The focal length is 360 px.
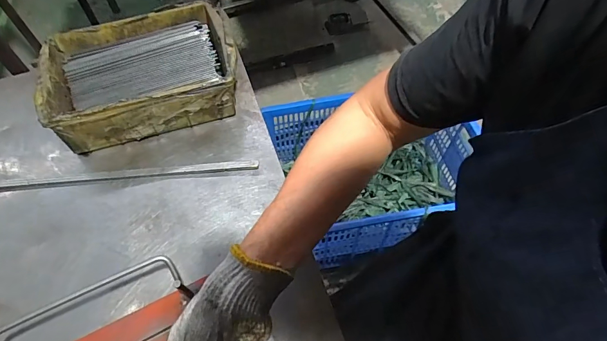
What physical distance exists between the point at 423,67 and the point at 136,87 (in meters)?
0.378

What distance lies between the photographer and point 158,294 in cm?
38.0

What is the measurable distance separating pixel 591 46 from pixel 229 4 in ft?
5.232

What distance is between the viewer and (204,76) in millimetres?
492

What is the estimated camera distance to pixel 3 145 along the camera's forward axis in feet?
1.547

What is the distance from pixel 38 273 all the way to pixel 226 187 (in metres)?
0.222

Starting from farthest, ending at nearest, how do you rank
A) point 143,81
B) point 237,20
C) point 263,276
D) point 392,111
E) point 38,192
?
point 237,20
point 143,81
point 38,192
point 392,111
point 263,276

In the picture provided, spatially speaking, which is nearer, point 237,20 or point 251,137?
point 251,137

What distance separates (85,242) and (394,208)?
2.885ft

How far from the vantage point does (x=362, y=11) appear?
64.48 inches

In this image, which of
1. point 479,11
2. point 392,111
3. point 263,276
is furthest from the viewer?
point 392,111

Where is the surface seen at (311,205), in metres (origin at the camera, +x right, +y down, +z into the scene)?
(0.006, 0.031, 0.338)

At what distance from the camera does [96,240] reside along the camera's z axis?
0.403m

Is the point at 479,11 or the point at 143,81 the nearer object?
the point at 479,11

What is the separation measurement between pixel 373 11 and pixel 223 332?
152.4cm

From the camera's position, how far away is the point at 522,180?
0.249m

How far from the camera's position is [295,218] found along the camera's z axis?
32.9 centimetres

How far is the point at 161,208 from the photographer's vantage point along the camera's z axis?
433mm

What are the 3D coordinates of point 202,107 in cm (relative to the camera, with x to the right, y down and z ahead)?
(-13.4, -8.3, 46.7)

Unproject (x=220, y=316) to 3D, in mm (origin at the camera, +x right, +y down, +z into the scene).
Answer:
(-66, 113, 286)

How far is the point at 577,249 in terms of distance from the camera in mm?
223

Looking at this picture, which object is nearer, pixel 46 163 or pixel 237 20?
pixel 46 163

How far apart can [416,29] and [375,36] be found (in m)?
0.180
